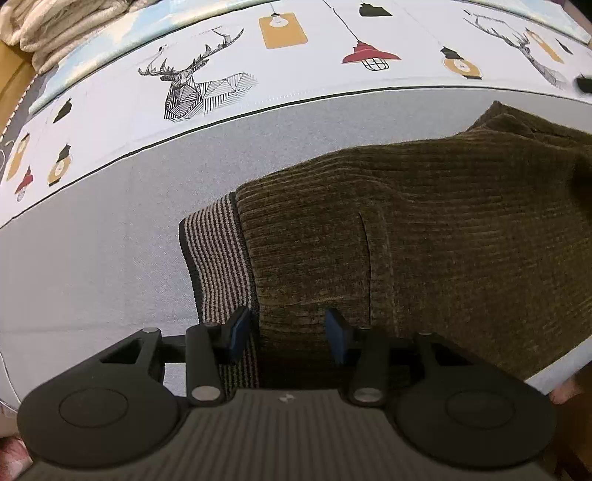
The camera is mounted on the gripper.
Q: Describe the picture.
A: A black two-fingered gripper is held over a brown corduroy garment with a striped band, lying on grey fabric bordered by a white strip printed with deer and lamps.
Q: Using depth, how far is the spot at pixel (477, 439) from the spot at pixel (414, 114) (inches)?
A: 11.2
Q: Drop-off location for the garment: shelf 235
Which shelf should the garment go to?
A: The garment should go to shelf 235.
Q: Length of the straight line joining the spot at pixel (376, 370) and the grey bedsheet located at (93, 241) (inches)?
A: 12.1
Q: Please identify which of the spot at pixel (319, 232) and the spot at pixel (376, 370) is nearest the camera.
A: spot at pixel (376, 370)
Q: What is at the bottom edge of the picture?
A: A black robot gripper
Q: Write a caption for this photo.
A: A black gripper reaches over brown corduroy clothing on a grey surface.
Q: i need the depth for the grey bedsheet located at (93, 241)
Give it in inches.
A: 9.9
